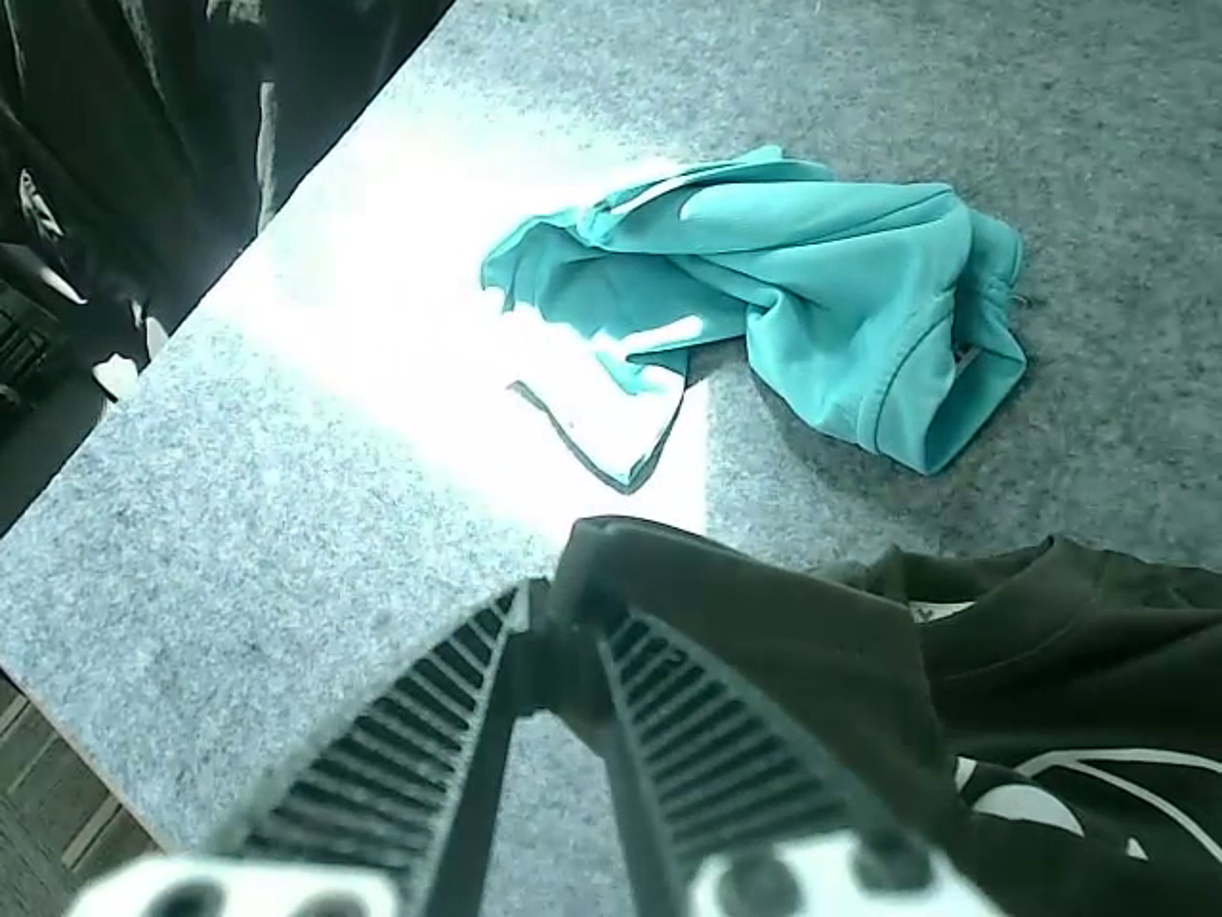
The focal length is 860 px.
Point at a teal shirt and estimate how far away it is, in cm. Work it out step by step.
Location: (867, 295)
Edge pixels: (537, 322), (1008, 304)
Apparent span = √((1008 - 537)² + (322 - 304)²) = 471 px
True span ≈ 18.5 cm
Depth = focal length × true span / apparent span = 860 × 18.5 / 471 = 33.8 cm
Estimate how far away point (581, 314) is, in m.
0.375
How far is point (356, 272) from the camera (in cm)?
43.5
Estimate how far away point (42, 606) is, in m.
0.397
